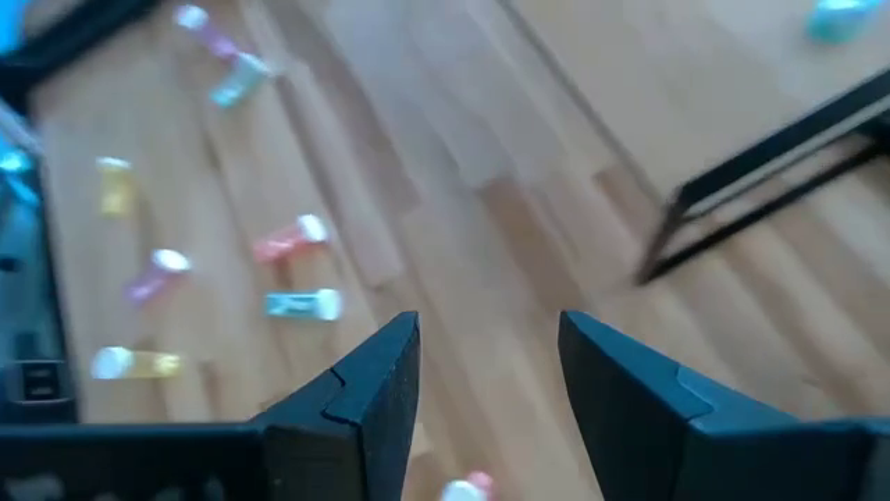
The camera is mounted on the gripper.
At a constant speed, which of the small bottle near 836,25 or the white cap near 113,361 would the camera reach later if heading straight for it? Format: JSON
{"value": "the white cap"}
Compared with panning left, does panning the camera right carry less or more chance of the small bottle near 836,25 blocking the middle of the view? Format: JSON
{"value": "more"}
A list of the two items meant to run from left to right was accidentally written right to left. Which item heads that mistaken list, the white cap near 113,361 or the small bottle near 836,25? Format: JSON
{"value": "the small bottle"}
For a loop over y counting up from 0 in top-left-origin pixel coordinates, which is reached first, the white cap near 113,361 or the small bottle near 836,25? Format: JSON
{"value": "the small bottle"}
Moving the white cap near 113,361 which way, right or left, would make it more off-centre in the picture? Format: JSON
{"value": "left"}
